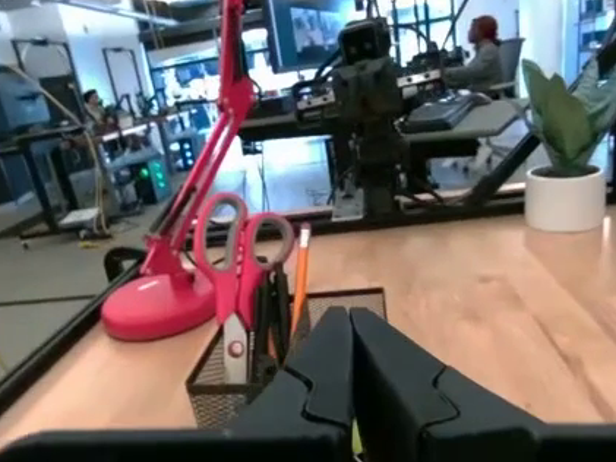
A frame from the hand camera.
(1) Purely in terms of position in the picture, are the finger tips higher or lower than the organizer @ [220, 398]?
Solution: Higher
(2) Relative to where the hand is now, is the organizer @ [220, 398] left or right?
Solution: Left
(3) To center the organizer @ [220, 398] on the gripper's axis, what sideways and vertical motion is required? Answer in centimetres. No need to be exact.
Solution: Left: 5 centimetres and down: 11 centimetres
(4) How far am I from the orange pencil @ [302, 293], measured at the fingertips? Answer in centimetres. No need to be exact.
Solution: 21 centimetres
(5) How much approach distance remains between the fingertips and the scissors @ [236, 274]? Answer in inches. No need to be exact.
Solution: 8 inches
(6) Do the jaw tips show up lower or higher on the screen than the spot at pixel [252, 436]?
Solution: Higher
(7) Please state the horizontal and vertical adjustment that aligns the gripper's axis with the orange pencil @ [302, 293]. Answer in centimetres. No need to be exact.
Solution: Left: 1 centimetre and down: 9 centimetres
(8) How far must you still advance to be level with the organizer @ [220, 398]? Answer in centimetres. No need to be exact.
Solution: 11 centimetres
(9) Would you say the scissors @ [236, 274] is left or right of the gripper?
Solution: Left
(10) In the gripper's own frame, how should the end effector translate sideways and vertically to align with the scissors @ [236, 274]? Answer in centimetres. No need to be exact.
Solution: Left: 5 centimetres and down: 8 centimetres
